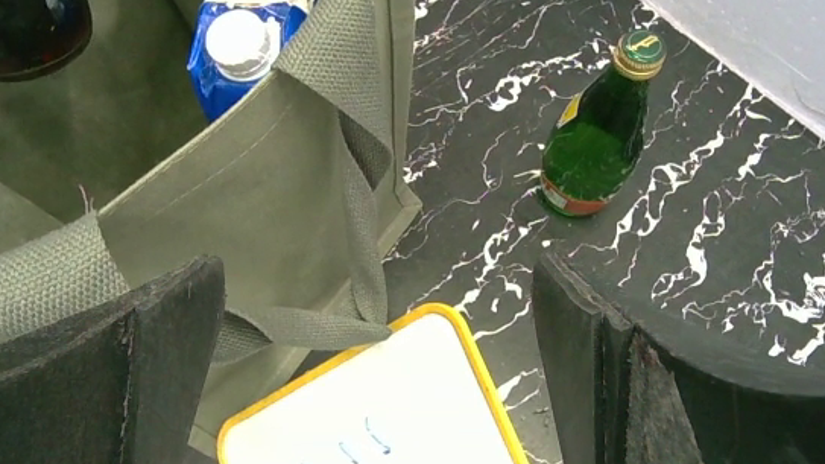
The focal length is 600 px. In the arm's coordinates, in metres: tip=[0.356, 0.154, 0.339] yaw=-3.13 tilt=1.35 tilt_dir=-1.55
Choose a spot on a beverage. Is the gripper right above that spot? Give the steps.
Beverage: at (594, 146)
Going straight down, the gripper lands at: (400, 395)
Error right in the picture ≈ 0.133 m
Error up in the picture ≈ 0.161 m
Picture right, in the arm's axes = (cos(yaw), sin(yaw)) = (cos(-3.13), sin(-3.13)) = (-1.000, -0.012)
Picture up, in the arm's axes = (-sin(yaw), cos(yaw)) = (0.012, -1.000)
Move = error right × picture right + error up × picture up = 0.133 × (-1.000, -0.012) + 0.161 × (0.012, -1.000) = (-0.131, -0.163) m
Goal = tip + move = (0.356, 0.154) + (-0.131, -0.163) = (0.225, -0.009) m
Distance to move = √((-0.131)² + (-0.163)²) = 0.209 m
Lined up (within 0.02 m)? 0.209 ≥ 0.02, so no
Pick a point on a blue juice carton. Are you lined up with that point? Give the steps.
Blue juice carton: at (246, 20)
Going straight down, the gripper lands at: (400, 395)
Error right in the picture ≈ -0.069 m
Error up in the picture ≈ 0.152 m
Picture right, in the arm's axes = (cos(yaw), sin(yaw)) = (cos(-3.13), sin(-3.13)) = (-1.000, -0.012)
Picture up, in the arm's axes = (-sin(yaw), cos(yaw)) = (0.012, -1.000)
Move = error right × picture right + error up × picture up = -0.069 × (-1.000, -0.012) + 0.152 × (0.012, -1.000) = (0.071, -0.151) m
Goal = tip + move = (0.356, 0.154) + (0.071, -0.151) = (0.427, 0.003) m
Distance to move = √(0.071² + (-0.151)²) = 0.167 m
Lined up (within 0.02 m)? 0.167 ≥ 0.02, so no
